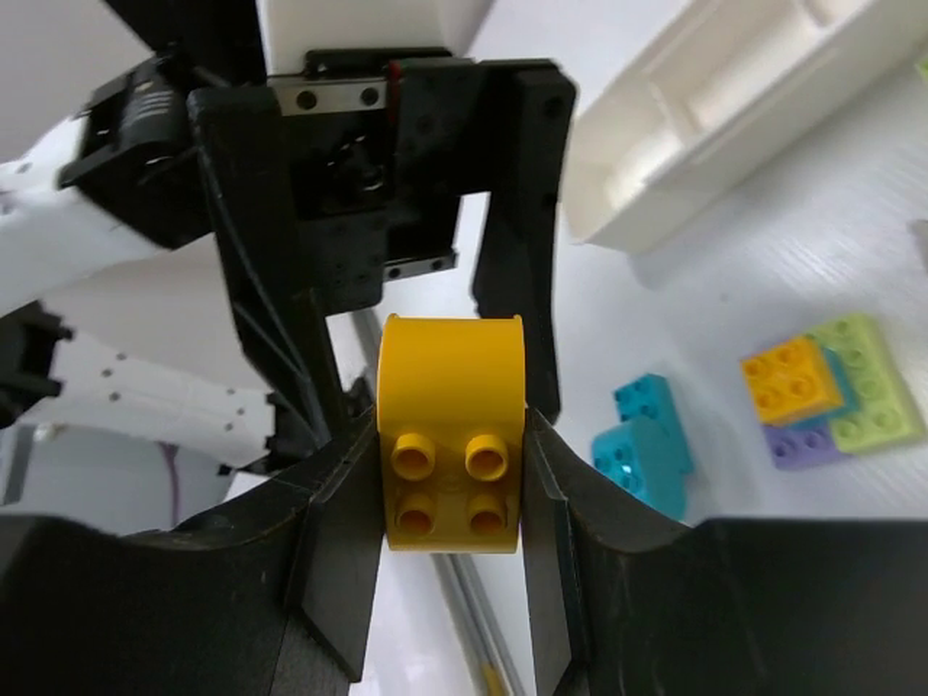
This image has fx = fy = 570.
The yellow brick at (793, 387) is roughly 3 cm across.
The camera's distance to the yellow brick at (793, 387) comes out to 26 cm.
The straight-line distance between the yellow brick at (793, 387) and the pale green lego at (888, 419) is 5 cm.
